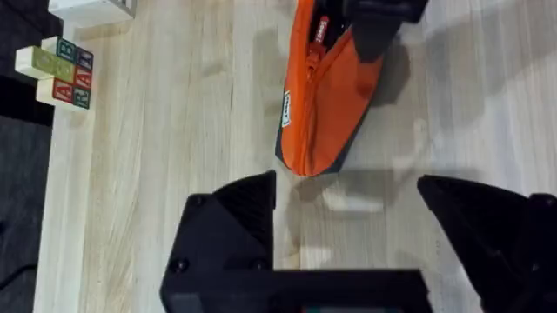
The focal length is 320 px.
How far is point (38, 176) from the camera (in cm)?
173.9
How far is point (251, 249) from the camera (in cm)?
13.0
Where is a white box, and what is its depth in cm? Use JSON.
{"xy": [88, 13], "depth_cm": 46.8}
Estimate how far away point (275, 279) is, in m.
0.107
